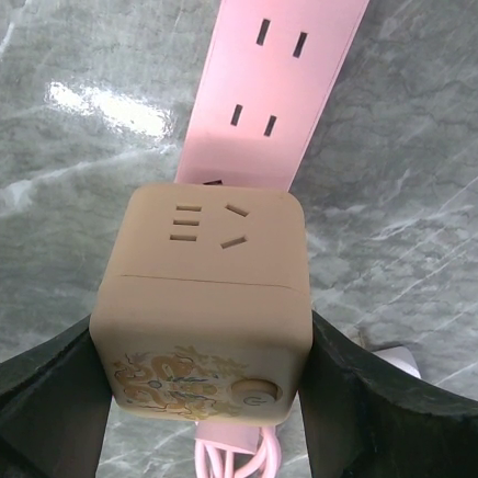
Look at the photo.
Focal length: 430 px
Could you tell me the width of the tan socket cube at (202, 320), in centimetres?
around 5.4 centimetres
